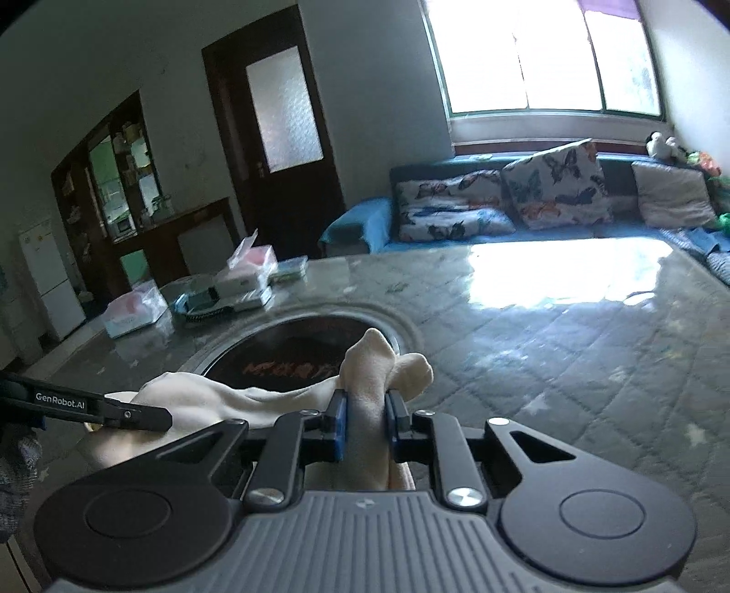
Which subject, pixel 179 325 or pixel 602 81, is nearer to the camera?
pixel 179 325

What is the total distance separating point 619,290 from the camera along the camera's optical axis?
1.134 feet

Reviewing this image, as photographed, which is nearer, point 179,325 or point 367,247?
point 179,325

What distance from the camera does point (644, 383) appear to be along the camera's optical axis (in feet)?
0.699

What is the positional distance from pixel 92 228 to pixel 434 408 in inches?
190.65

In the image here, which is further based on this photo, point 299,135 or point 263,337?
point 299,135

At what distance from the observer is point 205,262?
2.656m

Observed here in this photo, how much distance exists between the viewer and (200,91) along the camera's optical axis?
203.8 cm

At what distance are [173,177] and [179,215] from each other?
58.6cm

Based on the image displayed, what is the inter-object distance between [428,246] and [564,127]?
5.711ft

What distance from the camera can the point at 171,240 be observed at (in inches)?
93.08

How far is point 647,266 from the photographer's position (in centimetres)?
38.1

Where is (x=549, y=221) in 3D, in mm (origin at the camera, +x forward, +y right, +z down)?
(1598, 997, -517)

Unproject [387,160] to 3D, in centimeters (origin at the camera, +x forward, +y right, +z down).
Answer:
(204.7, 13.8, -101.4)

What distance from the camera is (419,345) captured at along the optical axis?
1.148 feet

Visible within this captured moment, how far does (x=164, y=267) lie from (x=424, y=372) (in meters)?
3.130

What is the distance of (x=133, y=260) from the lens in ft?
10.250

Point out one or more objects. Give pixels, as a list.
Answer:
- cream garment [370, 365]
